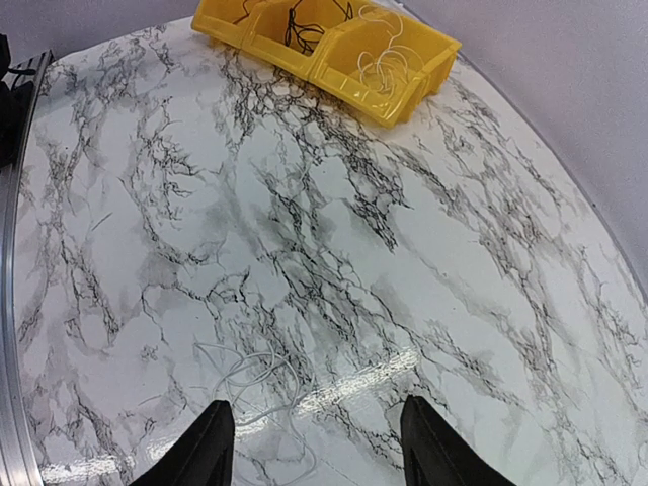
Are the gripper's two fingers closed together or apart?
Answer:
They are apart, with a gap between them.
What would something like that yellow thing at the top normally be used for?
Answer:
It is normally used for storing and sorting small items.
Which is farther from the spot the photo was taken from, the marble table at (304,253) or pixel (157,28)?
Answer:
pixel (157,28)
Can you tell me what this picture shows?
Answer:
It's a view past two dark gripper fingers onto a marble-patterned surface, with a loose white cord lying on it and a yellow container with compartments at the far side.
